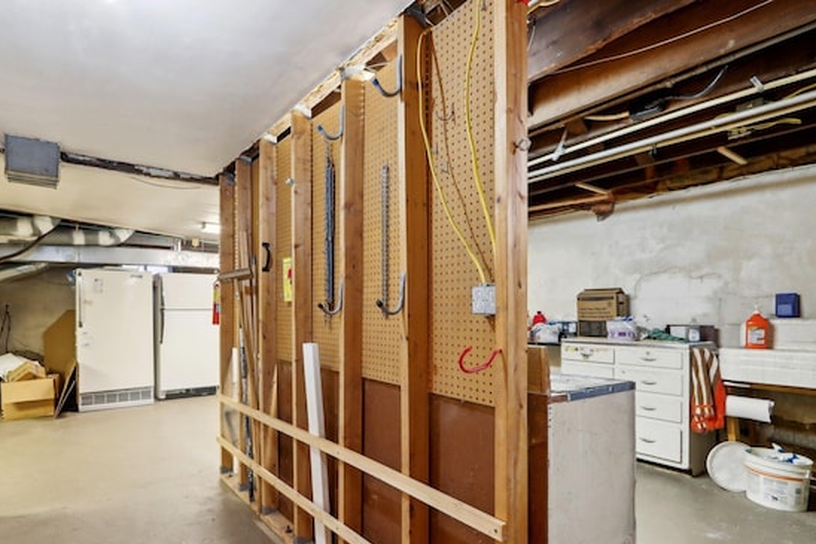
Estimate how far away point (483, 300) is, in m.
1.374
